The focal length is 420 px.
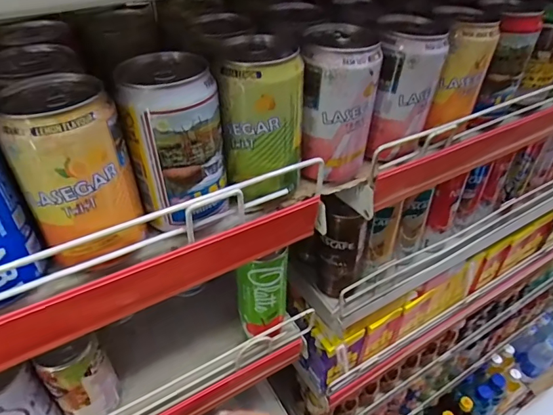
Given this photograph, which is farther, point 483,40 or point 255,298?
point 255,298

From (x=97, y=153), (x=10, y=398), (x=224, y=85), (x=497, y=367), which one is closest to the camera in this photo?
(x=97, y=153)

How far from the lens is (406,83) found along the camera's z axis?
329mm

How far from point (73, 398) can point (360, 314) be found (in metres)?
0.340

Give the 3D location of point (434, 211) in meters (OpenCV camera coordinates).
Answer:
(0.203, 0.006, 0.536)

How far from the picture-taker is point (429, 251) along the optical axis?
1.866ft

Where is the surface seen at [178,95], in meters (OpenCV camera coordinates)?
(-0.059, -0.067, 0.251)

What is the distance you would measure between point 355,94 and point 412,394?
0.883 metres

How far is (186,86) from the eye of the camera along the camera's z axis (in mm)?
253

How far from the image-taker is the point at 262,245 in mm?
422

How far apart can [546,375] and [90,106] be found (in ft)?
5.298

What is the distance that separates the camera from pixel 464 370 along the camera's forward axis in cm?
109.4

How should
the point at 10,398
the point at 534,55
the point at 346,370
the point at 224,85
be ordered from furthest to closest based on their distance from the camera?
the point at 346,370
the point at 534,55
the point at 10,398
the point at 224,85

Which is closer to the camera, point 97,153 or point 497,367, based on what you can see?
point 97,153

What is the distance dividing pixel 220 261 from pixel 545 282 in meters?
0.957

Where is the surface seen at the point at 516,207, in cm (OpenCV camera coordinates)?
(36.6, 0.0, 63.6)

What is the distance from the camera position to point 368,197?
0.373 meters

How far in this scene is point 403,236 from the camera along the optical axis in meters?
0.545

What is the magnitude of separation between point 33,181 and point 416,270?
18.16 inches

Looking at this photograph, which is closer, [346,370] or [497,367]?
[346,370]

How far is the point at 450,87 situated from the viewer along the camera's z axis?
367 mm

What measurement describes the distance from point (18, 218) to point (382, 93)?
27.4 cm

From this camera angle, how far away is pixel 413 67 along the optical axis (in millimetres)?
321
